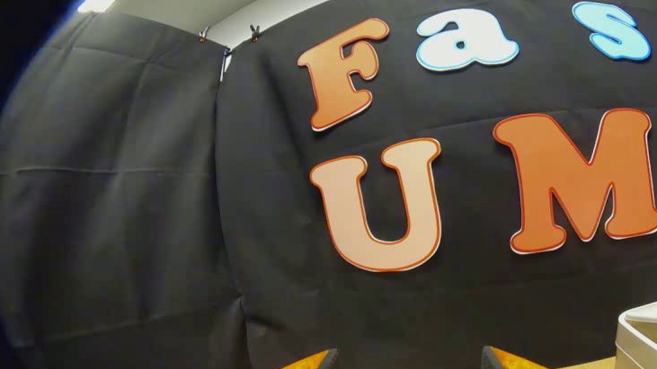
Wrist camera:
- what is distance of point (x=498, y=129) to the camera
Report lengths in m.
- 0.484 m
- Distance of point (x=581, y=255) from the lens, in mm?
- 370 mm
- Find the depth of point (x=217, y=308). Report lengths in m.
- 0.615 m
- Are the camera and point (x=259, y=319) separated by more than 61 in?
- no
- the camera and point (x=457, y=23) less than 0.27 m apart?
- no
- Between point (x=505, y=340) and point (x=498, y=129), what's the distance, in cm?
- 50.1 cm
